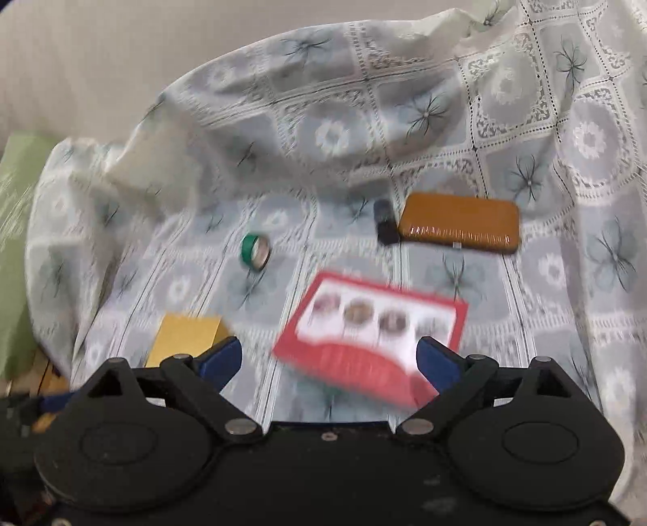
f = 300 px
pixel (566, 321) to the brown case @ (459, 223) dist: 18 centimeters
range to pixel (416, 387): 19 centimeters
camera range to the brown case @ (459, 223): 35 centimeters
line length pixel (416, 387) to pixel (187, 459): 18 centimeters
depth of pixel (566, 321): 23 centimeters
pixel (387, 194) z distance from camera: 42 centimeters
